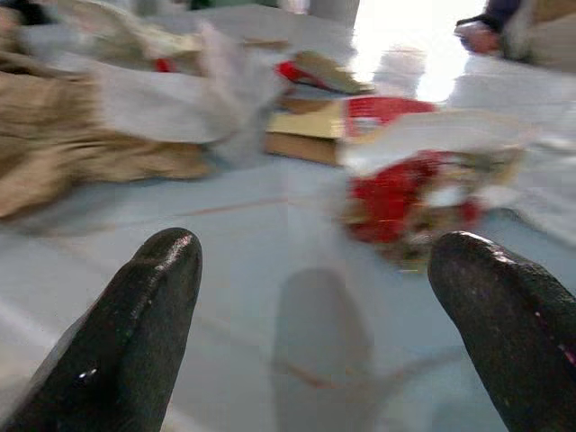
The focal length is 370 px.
Relative to the camera, the red wrapper at (406, 202) sits at a depth of 16 cm.
Between the spot at pixel (188, 224) and the spot at pixel (81, 337), the one that lies farther from the camera is the spot at pixel (188, 224).
Between the red wrapper at (406, 202) and the spot at pixel (485, 89), the distance is 42 cm.
Measured in 3D, the distance from the spot at pixel (216, 410) to the spot at pixel (245, 76) is 23 cm.
